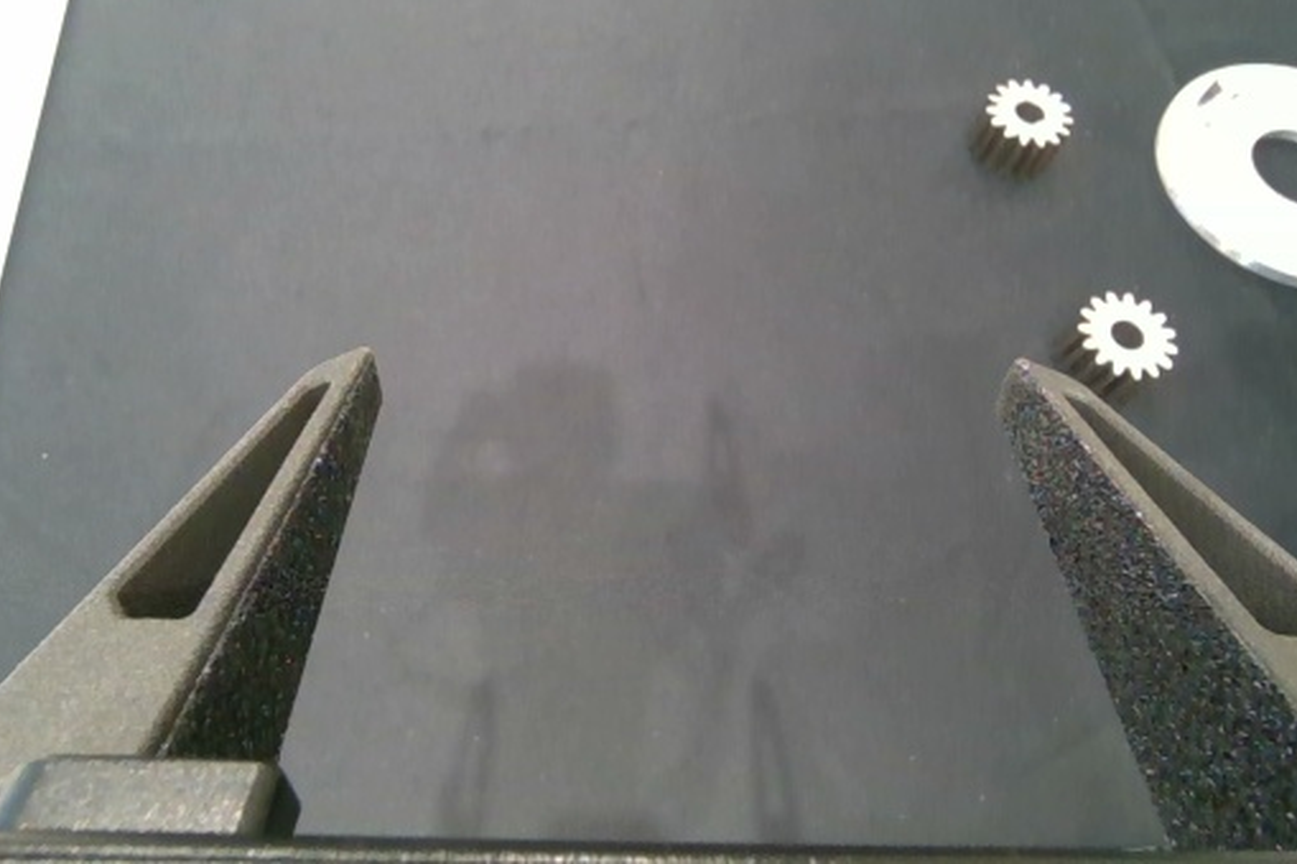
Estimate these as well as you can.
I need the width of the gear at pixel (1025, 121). 3.9 centimeters
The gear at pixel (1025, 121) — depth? 40.7 centimeters
